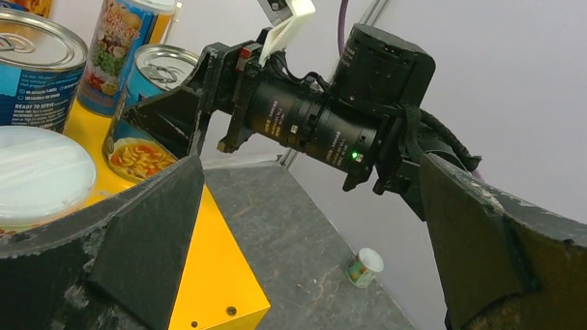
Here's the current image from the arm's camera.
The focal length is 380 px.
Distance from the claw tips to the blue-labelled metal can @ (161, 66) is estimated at 23.8 cm.
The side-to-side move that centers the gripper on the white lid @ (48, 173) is 15.2 cm left.
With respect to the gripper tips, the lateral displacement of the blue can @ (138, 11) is 17.0 cm left.
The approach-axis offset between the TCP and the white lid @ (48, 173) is 3.3 cm.
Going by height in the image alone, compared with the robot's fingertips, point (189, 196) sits lower.
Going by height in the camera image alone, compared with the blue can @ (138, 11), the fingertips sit lower.
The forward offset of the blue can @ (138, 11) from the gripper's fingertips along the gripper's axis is 23.5 cm.
